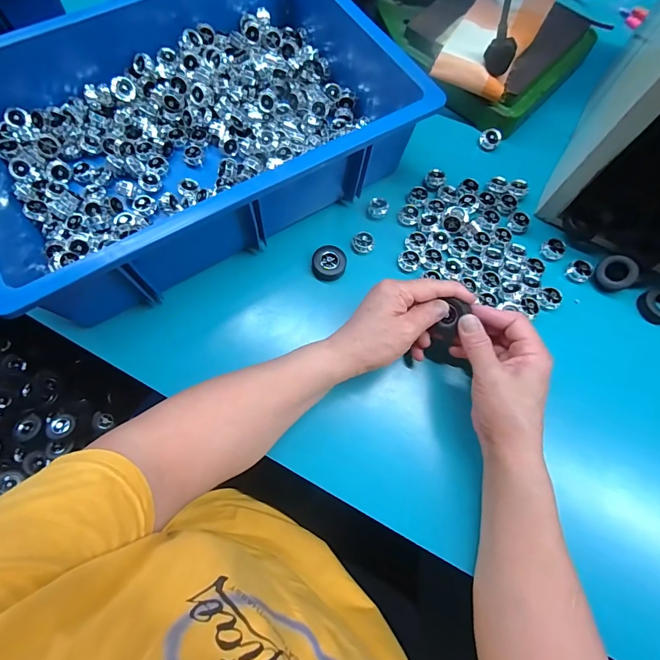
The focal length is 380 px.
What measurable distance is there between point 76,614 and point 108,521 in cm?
6.0

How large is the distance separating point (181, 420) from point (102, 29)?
0.459m

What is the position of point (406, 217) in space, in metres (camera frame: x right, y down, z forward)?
(0.089, -0.135, 0.446)

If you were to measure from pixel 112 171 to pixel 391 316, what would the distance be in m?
0.364

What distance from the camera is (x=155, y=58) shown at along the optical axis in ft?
1.447

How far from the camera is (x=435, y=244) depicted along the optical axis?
43.3 cm

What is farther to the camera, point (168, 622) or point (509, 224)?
point (509, 224)

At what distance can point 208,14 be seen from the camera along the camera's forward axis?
45.6 centimetres

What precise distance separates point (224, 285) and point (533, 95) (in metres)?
0.467

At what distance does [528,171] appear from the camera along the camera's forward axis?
49.0 centimetres

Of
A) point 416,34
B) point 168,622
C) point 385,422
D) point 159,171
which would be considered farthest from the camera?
point 416,34

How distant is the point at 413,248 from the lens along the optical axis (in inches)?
17.02

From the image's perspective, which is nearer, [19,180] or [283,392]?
[283,392]

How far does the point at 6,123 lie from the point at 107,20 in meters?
0.167

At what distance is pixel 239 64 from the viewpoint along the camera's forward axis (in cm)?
45.7

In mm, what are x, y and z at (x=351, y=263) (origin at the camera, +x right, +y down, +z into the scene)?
(24, -78, 431)

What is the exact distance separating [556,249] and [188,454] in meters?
0.441

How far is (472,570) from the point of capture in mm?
341

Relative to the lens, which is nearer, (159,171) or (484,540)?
(484,540)

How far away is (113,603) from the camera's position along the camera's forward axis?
0.681 feet

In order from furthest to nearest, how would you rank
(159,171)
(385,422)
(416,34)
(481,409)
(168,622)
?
(416,34)
(159,171)
(385,422)
(481,409)
(168,622)

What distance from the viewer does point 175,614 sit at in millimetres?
218

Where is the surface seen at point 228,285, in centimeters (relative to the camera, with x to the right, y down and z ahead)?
(-11.4, -5.2, 41.8)
